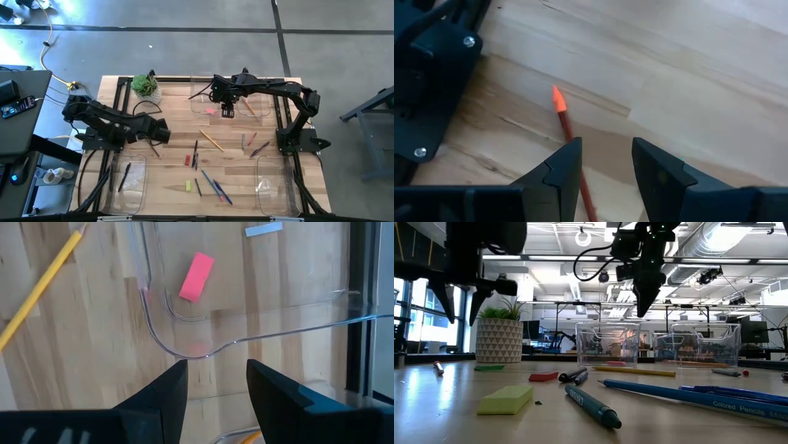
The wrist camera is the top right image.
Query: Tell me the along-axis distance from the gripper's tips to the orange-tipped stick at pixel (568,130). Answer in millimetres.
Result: 76 mm
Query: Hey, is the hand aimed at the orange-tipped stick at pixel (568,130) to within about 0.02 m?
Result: No
